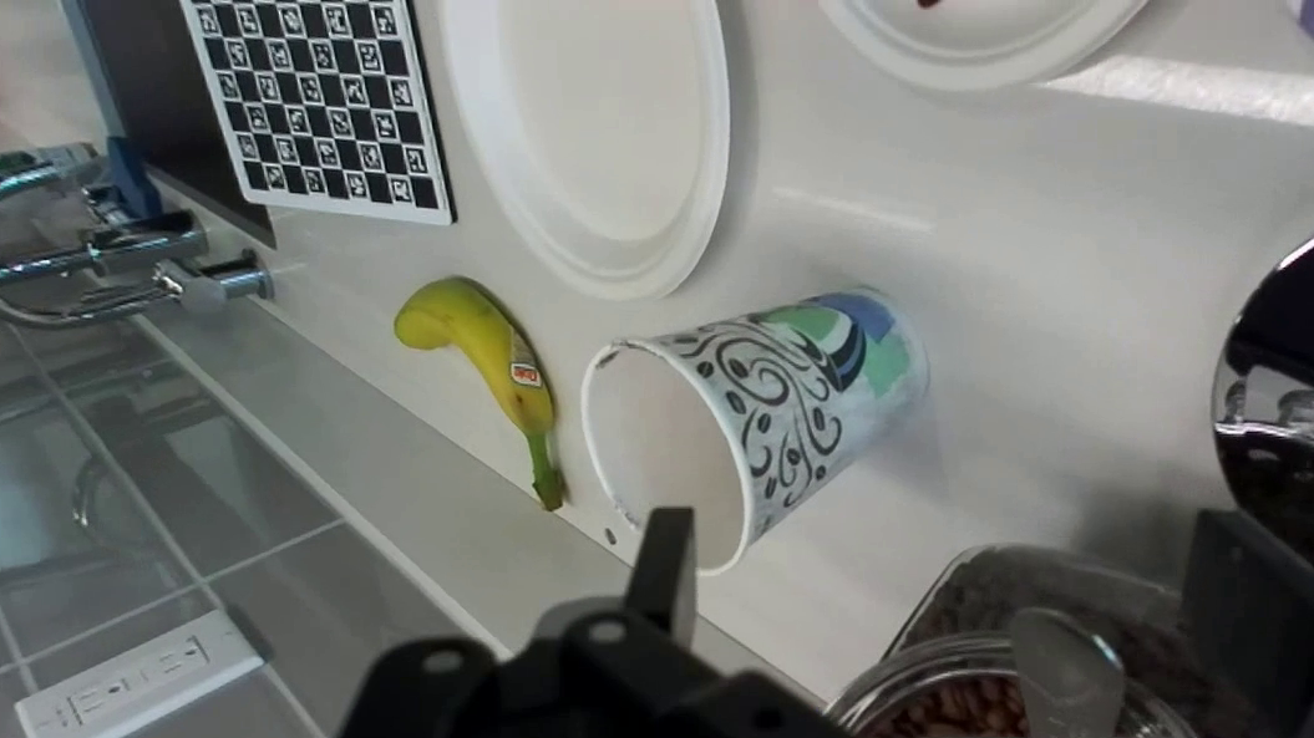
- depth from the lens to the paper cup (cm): 28.2
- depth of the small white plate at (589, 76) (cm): 43.8
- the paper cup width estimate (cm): 6.9
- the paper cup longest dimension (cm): 12.4
